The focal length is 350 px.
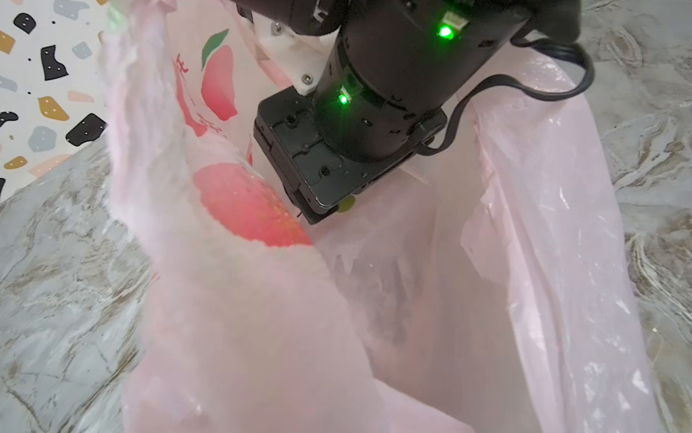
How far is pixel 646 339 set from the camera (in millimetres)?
222

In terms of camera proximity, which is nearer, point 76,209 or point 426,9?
point 426,9

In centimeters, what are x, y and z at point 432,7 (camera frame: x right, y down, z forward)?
(2.5, -5.7, 10.2)

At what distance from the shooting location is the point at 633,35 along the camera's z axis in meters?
0.370

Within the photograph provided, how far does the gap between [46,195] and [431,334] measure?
0.529 meters

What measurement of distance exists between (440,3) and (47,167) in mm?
661

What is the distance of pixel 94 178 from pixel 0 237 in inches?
5.04

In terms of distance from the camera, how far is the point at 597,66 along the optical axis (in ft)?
1.177

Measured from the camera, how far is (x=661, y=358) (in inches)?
8.49

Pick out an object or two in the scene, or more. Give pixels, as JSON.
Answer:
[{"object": "film", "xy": [528, 304]}]

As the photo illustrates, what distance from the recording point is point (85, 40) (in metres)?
0.501

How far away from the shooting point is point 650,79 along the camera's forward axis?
333 mm

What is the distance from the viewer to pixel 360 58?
0.435 feet

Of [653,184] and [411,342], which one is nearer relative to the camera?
[411,342]

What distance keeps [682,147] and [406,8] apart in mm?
312

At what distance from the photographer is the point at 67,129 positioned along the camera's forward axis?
536 mm

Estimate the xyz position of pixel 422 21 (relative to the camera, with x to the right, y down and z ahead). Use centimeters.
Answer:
(2.3, -5.6, 10.6)

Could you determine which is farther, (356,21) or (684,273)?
(684,273)
